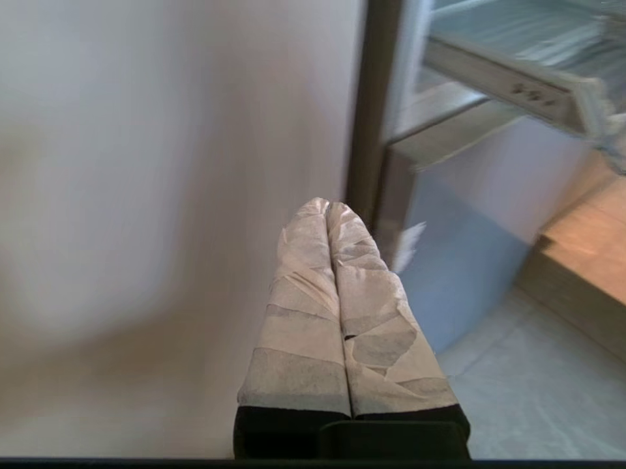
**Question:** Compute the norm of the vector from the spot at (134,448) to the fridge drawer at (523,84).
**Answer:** 695 mm

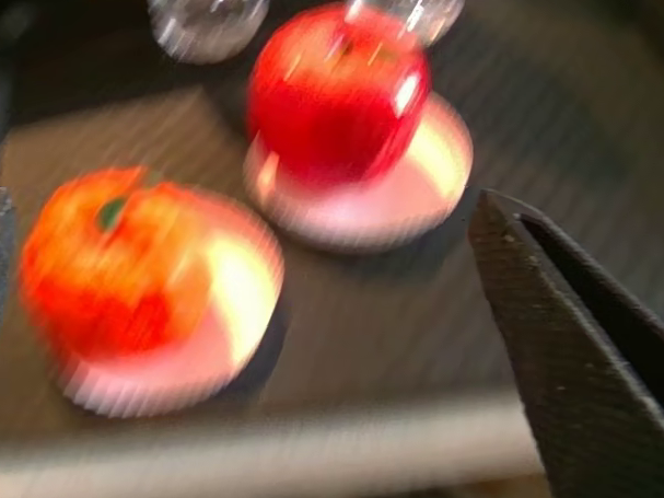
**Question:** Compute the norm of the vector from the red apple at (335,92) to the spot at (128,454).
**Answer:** 172 mm

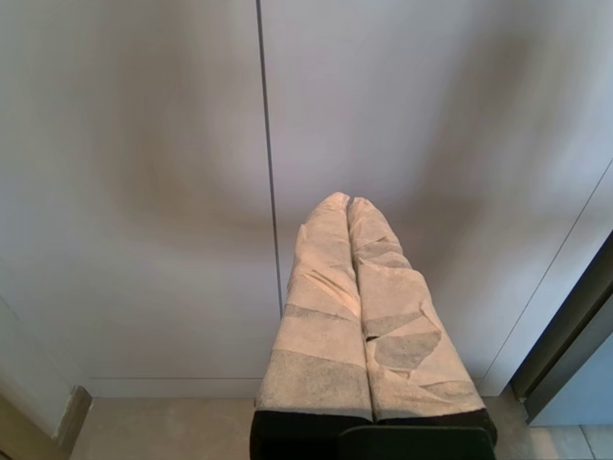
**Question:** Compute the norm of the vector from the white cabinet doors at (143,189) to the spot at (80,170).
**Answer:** 78 mm

